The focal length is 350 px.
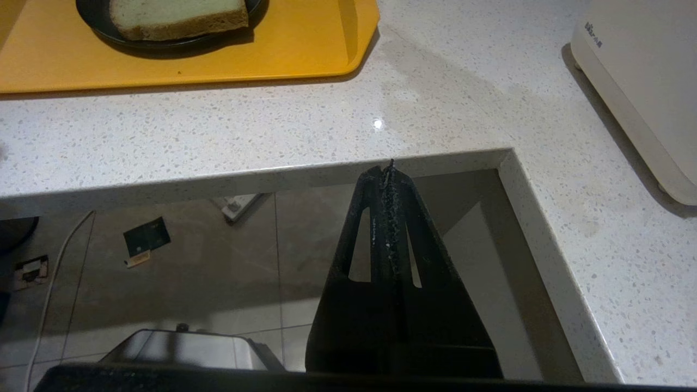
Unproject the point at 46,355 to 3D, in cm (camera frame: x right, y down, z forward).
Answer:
(-79.0, 41.1, 90.3)

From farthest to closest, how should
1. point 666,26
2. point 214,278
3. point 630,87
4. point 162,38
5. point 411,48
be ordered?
1. point 214,278
2. point 411,48
3. point 162,38
4. point 630,87
5. point 666,26

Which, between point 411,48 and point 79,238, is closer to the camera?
point 411,48

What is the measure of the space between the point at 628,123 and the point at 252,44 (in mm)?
383

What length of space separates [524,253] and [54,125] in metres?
0.467

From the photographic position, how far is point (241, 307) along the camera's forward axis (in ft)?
3.259

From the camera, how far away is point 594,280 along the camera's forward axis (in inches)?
11.13

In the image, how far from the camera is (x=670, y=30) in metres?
0.282

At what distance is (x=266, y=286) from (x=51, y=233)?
2.267 ft

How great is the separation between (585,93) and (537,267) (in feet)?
0.667

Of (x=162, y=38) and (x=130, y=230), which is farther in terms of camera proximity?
(x=130, y=230)

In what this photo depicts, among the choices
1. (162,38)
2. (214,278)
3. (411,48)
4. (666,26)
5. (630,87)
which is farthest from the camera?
(214,278)

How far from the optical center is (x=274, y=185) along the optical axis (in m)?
0.322

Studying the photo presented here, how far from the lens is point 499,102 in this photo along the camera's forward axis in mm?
362

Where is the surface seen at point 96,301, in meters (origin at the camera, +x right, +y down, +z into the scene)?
(-0.714, 0.294, 0.977)

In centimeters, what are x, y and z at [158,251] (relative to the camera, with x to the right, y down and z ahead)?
(-58.6, 16.4, 106.1)

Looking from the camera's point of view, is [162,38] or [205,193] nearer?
[205,193]

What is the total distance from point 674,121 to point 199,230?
1117mm

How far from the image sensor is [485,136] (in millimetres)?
339

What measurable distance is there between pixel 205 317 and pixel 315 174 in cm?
83.2

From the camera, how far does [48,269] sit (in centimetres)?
101.4

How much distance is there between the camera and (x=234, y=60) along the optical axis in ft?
1.204

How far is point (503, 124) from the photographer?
349mm
